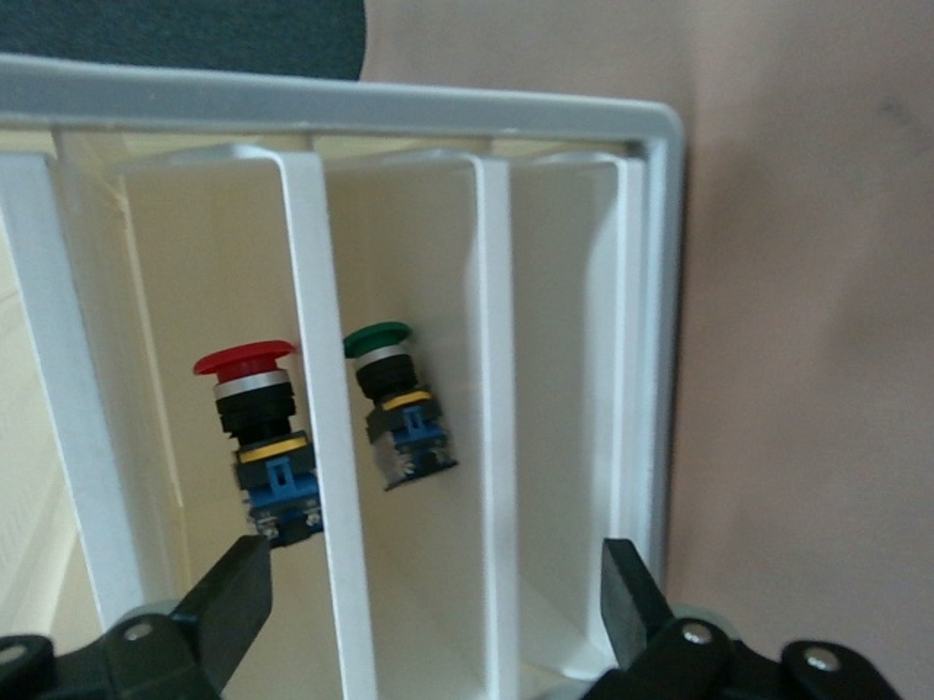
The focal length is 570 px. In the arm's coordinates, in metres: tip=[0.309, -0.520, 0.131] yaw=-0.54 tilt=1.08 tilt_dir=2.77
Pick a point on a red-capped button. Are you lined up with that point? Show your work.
Red-capped button: at (253, 423)
Spot straight below the gripper: (742, 466)
Gap right in the image ≈ -0.099 m
Gap up in the image ≈ 0.021 m
Image right, in the arm's axes = (cos(yaw), sin(yaw)) = (cos(-0.54), sin(-0.54)) = (0.858, -0.514)
Image up, in the arm's axes = (-sin(yaw), cos(yaw)) = (0.514, 0.858)
Move = gap right × image right + gap up × image up = -0.099 × (0.858, -0.514) + 0.021 × (0.514, 0.858) = (-0.074, 0.069) m
New position = tip + move = (0.309, -0.520) + (-0.074, 0.069) = (0.235, -0.451) m
Length of the move = √((-0.074)² + 0.069²) = 0.101 m
Lined up (within 0.02 m)? 0.101 ≥ 0.02, so no
